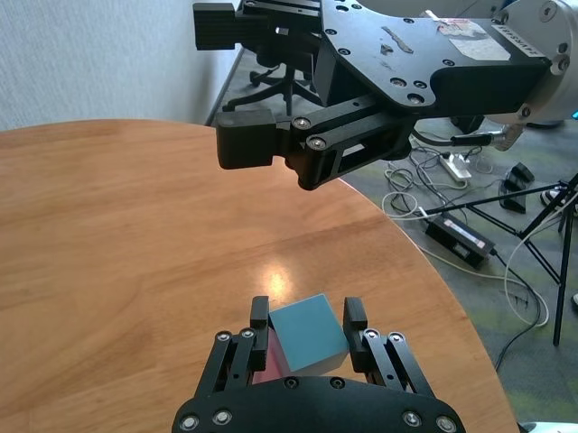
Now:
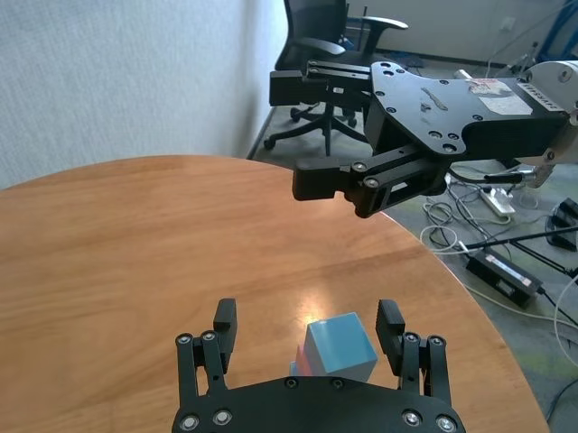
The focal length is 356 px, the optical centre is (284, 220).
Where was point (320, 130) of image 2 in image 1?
[281, 95]
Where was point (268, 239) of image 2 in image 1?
[216, 213]
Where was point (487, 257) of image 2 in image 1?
[445, 222]
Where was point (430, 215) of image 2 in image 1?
[391, 181]
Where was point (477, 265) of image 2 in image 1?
[435, 230]
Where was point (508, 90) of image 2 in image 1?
[483, 32]
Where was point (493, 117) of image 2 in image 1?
[466, 63]
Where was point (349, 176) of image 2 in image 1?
[288, 135]
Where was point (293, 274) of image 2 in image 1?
[244, 251]
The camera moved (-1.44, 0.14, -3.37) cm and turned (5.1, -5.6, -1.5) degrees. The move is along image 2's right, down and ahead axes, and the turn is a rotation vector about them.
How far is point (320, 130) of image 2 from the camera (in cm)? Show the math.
Same point in image 1: (281, 95)
Lens distortion: small
With the camera's turn undone = (281, 95) rotated by (-5.1, 5.6, 1.5) degrees = (318, 130)
Parallax in x = 318 - 320 = -2 px, too small to triangulate
Depth ~ 207.5 cm
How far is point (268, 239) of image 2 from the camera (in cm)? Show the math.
Same point in image 1: (216, 213)
Lens distortion: small
With the camera's turn undone = (216, 213) rotated by (-5.1, 5.6, 1.5) degrees = (251, 243)
Parallax in x = 251 - 268 = -17 px
Pixels from centre = 251 - 284 = -33 px
Depth = (focal length * move right - pixels from centre * move ahead) / parallax = (356 * (-1.44) - (-33) * (-3.37)) / (-17) = (-512.64 - 111.21) / (-17) = -623.85 / (-17) = 36.7 cm
